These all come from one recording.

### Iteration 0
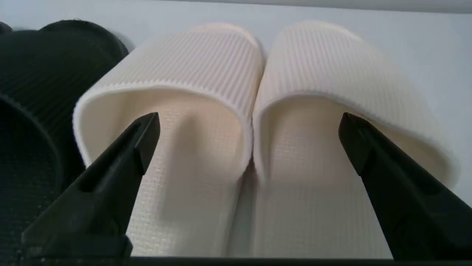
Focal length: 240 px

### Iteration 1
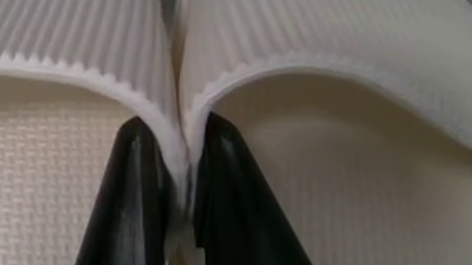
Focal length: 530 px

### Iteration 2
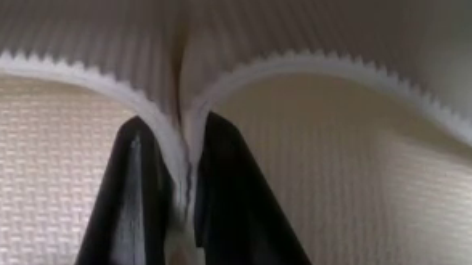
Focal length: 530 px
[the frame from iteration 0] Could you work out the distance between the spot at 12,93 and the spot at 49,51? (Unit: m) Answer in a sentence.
It's about 0.048m.
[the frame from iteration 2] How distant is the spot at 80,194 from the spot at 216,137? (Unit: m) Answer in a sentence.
They're about 0.045m apart.
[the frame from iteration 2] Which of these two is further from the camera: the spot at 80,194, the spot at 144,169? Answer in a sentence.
That would be the spot at 80,194.
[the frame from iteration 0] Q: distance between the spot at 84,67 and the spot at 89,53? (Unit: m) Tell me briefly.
About 0.020m, straight-line.
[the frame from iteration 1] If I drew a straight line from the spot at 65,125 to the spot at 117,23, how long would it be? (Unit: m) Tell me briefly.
Somewhere around 0.030m.
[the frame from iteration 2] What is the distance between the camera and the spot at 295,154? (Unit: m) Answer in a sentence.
The spot at 295,154 sits about 0.148m away.
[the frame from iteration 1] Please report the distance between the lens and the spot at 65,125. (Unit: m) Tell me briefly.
About 0.129m from the camera.
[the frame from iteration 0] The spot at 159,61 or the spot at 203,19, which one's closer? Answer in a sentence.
The closer one is the spot at 159,61.
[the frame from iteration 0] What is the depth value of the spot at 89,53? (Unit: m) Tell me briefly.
Maybe 0.176m.
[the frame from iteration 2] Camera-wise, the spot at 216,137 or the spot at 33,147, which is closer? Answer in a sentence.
The spot at 216,137 is closer to the camera.
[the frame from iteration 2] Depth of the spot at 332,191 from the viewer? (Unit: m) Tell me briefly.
Somewhere near 0.147m.
